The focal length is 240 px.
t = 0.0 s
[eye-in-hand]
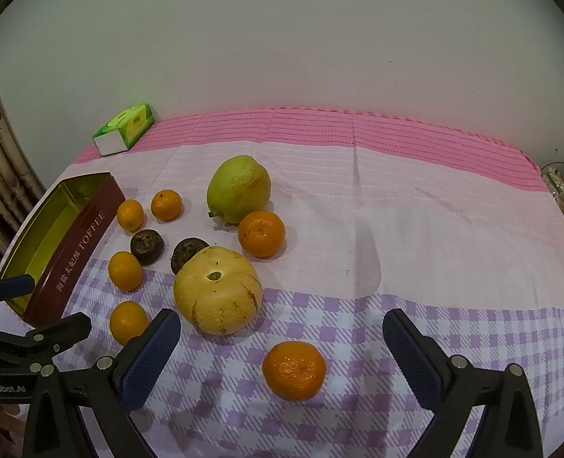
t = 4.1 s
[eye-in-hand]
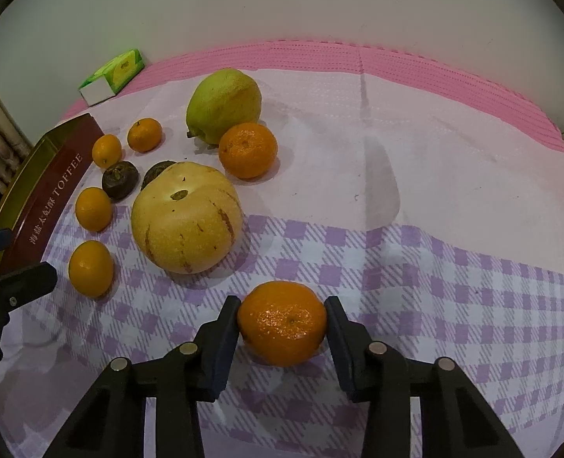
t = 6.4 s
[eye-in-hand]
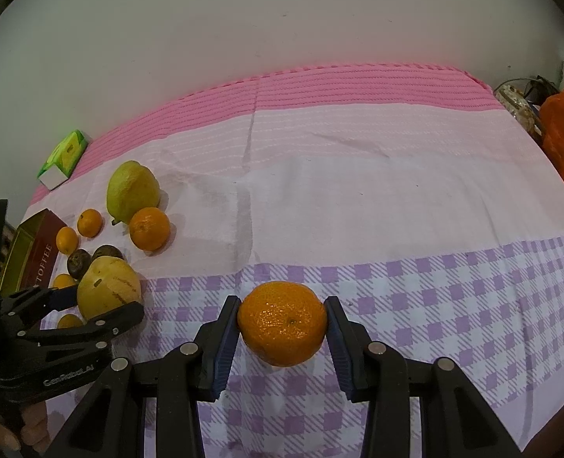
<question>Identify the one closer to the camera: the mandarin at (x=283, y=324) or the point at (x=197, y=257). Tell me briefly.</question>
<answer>Should be the mandarin at (x=283, y=324).</answer>
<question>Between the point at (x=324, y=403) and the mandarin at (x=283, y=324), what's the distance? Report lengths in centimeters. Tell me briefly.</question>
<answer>That's roughly 8.0 centimetres.</answer>
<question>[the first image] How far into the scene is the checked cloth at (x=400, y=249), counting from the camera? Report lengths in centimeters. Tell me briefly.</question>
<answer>Roughly 21.1 centimetres.</answer>
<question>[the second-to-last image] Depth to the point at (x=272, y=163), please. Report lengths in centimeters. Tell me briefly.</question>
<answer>The point at (x=272, y=163) sits about 16.7 centimetres away.</answer>
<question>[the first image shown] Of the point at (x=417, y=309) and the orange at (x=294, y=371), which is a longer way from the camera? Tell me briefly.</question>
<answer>The point at (x=417, y=309) is farther.</answer>
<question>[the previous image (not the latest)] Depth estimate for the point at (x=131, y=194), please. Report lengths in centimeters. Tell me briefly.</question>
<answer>The camera is 18.4 centimetres from the point at (x=131, y=194).</answer>
